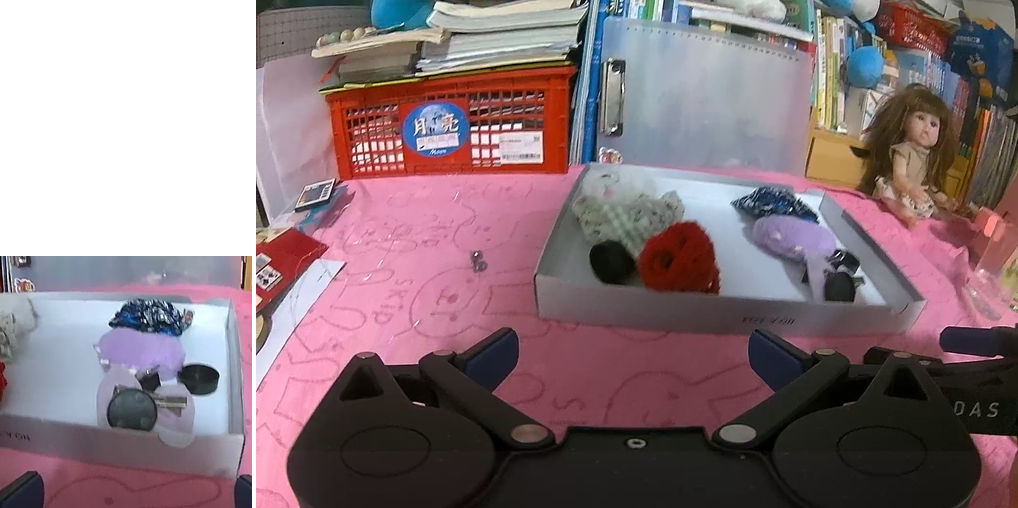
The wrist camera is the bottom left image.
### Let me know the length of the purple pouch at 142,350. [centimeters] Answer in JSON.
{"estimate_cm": 7.2}

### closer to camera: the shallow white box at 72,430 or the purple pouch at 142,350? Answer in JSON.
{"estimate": "shallow white box"}

